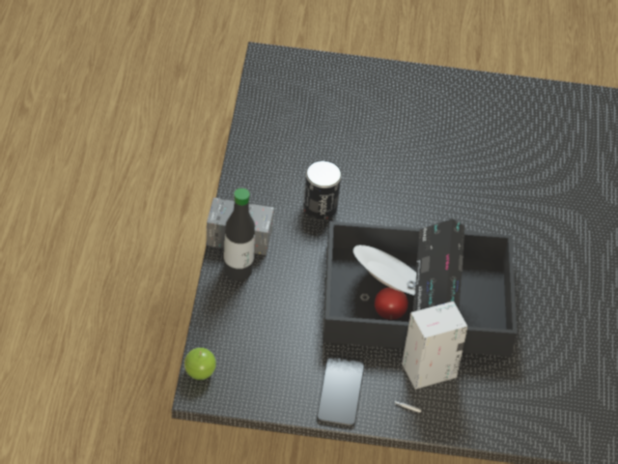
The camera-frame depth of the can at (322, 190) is 11.5 feet.
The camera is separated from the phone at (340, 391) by 10.7 feet.
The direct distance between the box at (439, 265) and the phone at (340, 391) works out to 1.1 feet.
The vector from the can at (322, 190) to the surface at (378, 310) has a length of 1.0 feet.
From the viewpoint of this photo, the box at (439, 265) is 10.9 feet away.
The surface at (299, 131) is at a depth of 12.3 feet.
